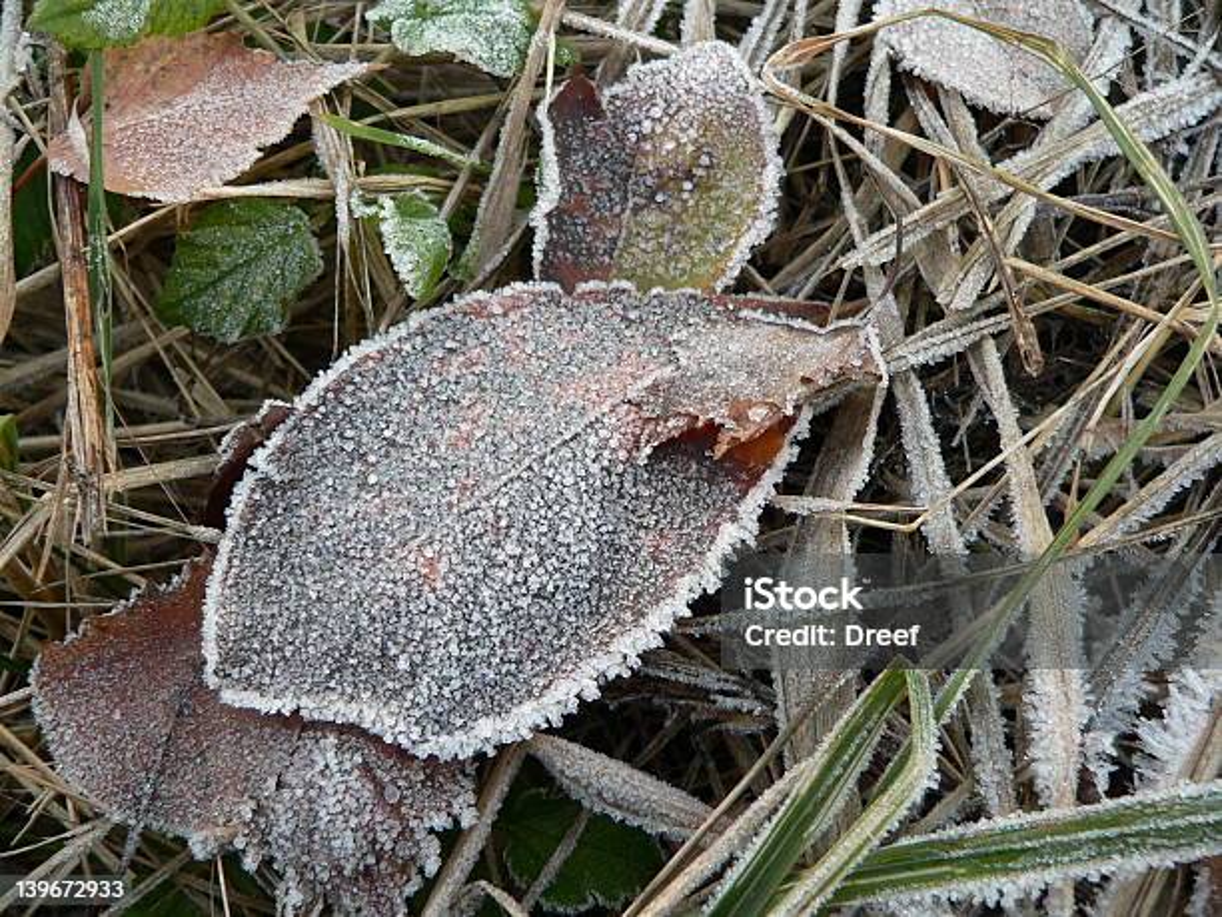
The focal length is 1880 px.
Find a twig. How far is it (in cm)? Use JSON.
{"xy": [78, 330], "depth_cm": 19.5}
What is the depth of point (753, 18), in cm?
21.2
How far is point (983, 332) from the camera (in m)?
0.198
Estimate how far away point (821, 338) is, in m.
0.188
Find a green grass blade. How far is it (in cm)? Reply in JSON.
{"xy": [400, 140], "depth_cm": 19.8}
